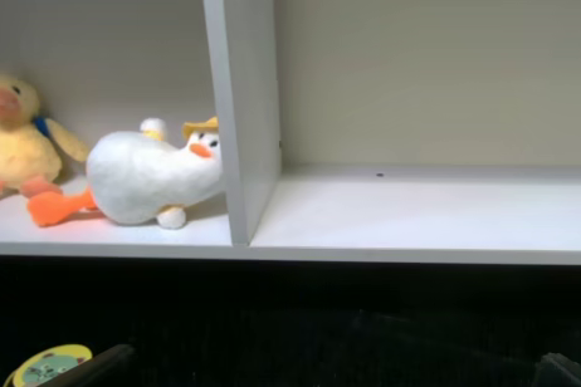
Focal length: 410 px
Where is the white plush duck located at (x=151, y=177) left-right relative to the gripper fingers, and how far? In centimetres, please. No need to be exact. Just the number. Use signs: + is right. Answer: -15
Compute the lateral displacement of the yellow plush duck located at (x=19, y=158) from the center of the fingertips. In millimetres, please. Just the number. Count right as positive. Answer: -303
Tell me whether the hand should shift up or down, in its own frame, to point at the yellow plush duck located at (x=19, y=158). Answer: down
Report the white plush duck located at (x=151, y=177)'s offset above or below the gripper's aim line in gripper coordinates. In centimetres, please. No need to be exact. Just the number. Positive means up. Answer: -4
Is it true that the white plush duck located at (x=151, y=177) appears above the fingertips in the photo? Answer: yes
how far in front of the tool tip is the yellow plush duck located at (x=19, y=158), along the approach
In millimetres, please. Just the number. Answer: 289
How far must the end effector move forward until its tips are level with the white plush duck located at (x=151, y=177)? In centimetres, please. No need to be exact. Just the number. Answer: 22
